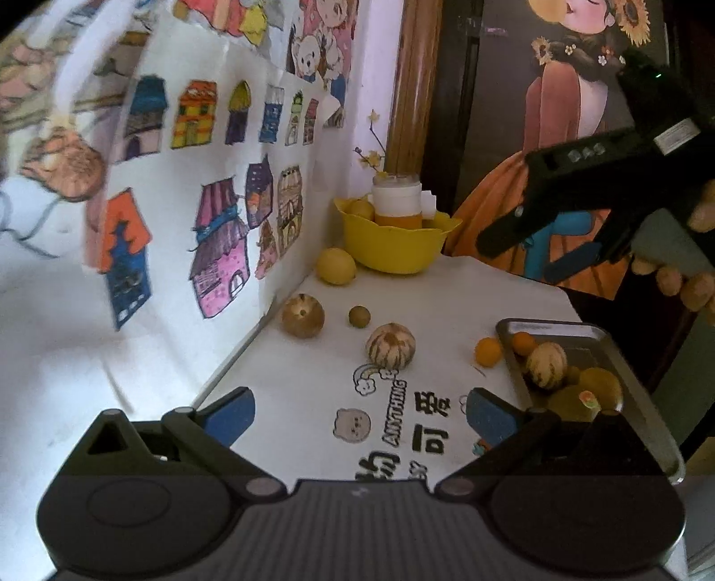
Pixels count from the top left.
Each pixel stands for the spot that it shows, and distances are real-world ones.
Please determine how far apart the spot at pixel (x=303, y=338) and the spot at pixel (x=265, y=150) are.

213 mm

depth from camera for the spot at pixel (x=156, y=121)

141 mm

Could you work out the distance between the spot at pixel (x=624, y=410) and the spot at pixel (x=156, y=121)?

533 mm

